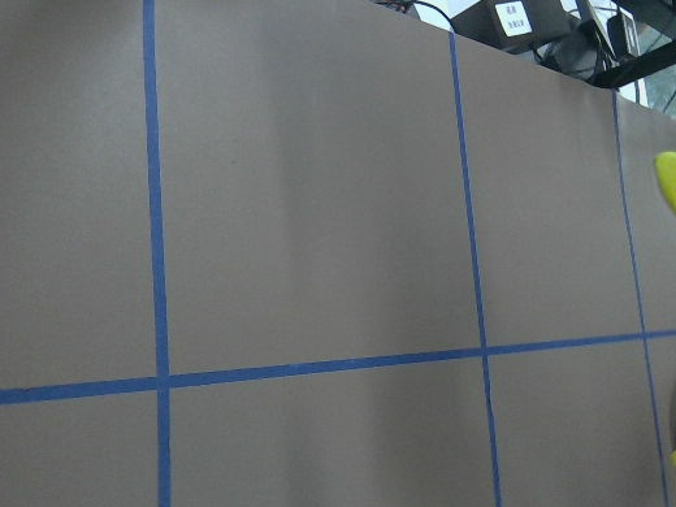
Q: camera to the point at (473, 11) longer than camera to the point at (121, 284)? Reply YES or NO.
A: YES
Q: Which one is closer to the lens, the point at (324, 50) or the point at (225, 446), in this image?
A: the point at (225, 446)
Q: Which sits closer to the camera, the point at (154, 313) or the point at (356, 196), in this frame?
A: the point at (154, 313)
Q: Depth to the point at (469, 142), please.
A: 0.752 metres
